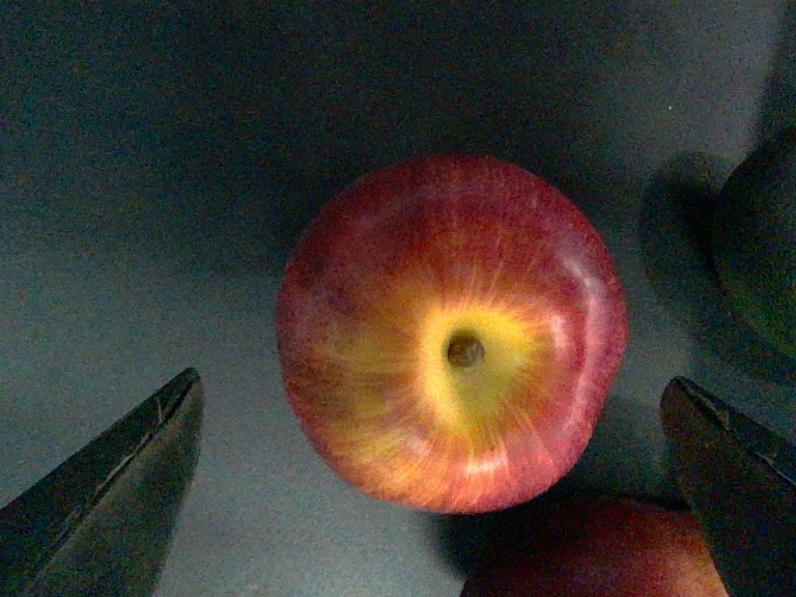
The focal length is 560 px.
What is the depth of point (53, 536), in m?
0.062
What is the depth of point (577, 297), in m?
0.103
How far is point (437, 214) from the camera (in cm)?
10.0
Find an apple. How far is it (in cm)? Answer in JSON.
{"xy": [451, 330], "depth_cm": 10.0}
